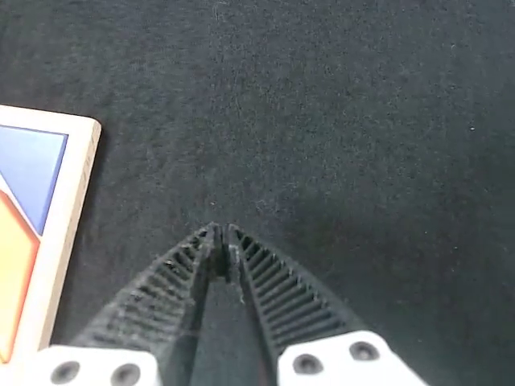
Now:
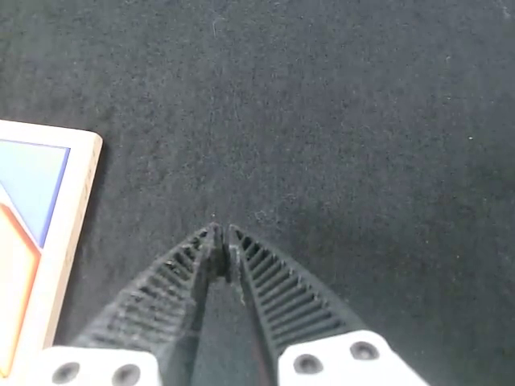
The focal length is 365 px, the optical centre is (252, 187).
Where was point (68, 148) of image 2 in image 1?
[66, 134]
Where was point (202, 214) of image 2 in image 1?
[201, 202]
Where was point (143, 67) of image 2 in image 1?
[142, 53]
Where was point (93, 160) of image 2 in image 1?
[92, 147]
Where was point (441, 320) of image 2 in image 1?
[439, 310]
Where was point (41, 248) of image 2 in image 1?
[40, 235]
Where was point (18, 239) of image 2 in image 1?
[18, 226]
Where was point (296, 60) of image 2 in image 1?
[298, 47]
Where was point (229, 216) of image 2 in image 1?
[229, 205]
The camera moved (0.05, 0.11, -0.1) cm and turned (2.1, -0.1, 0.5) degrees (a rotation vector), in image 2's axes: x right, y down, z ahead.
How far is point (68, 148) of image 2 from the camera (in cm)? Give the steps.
In image 1: (66, 134)
Lens distortion: small
Corrected for the turn = (66, 134) rotated by (-2.1, 0.1, -0.5) degrees = (67, 149)
Disparity in x = 67 - 68 = -1 px, too small to triangulate
Depth ≈ 17.5 cm
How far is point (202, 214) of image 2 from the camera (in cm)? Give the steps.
In image 1: (201, 202)
Lens distortion: small
Corrected for the turn = (201, 202) rotated by (-2.1, 0.1, -0.5) degrees = (202, 216)
Disparity in y = 216 - 214 = 2 px, too small to triangulate
Depth ≈ 17.3 cm
